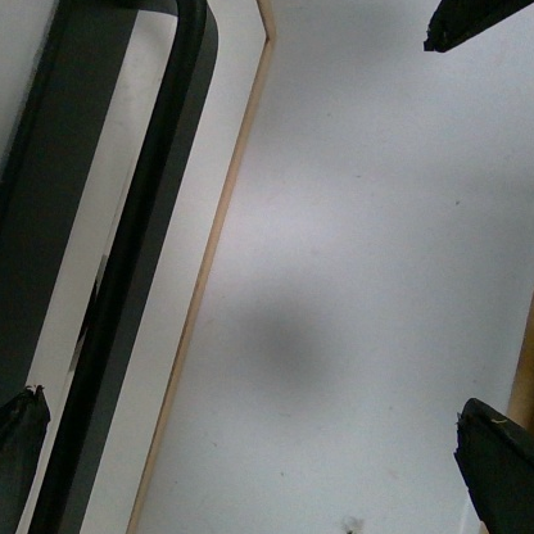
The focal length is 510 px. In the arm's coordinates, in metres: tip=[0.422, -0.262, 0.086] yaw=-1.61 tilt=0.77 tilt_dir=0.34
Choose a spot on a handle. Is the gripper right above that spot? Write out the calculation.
Handle: pixel (135, 227)
Going straight down, the gripper lands at: (319, 386)
Offset right in the image ≈ -0.024 m
Offset up in the image ≈ 0.036 m
Image right, in the arm's axes = (cos(yaw), sin(yaw)) = (cos(-1.61), sin(-1.61)) = (-0.039, -0.999)
Image up, in the arm's axes = (-sin(yaw), cos(yaw)) = (0.999, -0.039)
Move = offset right × image right + offset up × image up = -0.024 × (-0.039, -0.999) + 0.036 × (0.999, -0.039) = (0.037, 0.023) m
Goal = tip + move = (0.422, -0.262) + (0.037, 0.023) = (0.459, -0.239) m
Length of the move = √(0.037² + 0.023²) = 0.044 m
Lined up (within 0.02 m)? 0.044 ≥ 0.02, so no
